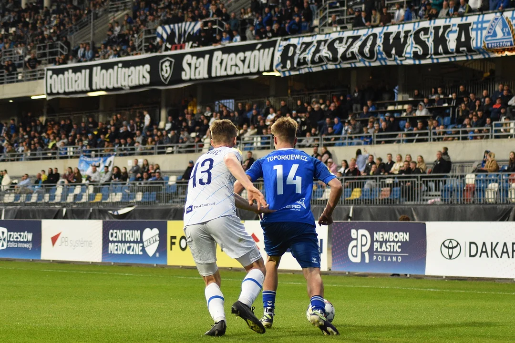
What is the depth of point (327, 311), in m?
7.758
